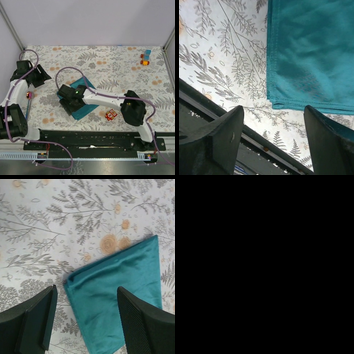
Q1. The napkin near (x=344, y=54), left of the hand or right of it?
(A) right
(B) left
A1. A

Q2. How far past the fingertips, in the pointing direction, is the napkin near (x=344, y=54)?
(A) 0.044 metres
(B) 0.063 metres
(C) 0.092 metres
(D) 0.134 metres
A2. B

